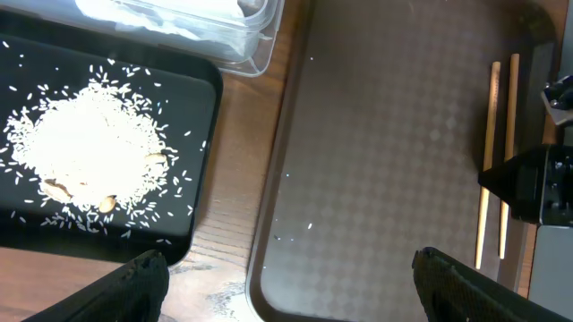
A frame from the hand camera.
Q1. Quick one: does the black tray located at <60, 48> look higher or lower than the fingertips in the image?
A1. In the image, the black tray located at <60, 48> appears higher than the fingertips.

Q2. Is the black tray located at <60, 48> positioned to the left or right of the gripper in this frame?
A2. Left, no doubt.

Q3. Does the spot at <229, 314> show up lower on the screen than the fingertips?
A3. Yes.

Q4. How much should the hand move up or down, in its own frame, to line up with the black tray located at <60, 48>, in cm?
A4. It's 4.8 cm up in the gripper's frame.

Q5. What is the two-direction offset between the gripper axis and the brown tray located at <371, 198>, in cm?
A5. Move 8.9 cm to the right and 10.2 cm down.

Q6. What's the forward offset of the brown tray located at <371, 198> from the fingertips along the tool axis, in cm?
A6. Around 19.5 cm forward.

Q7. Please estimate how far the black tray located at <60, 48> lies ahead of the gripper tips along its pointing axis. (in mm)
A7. Approximately 219 mm.

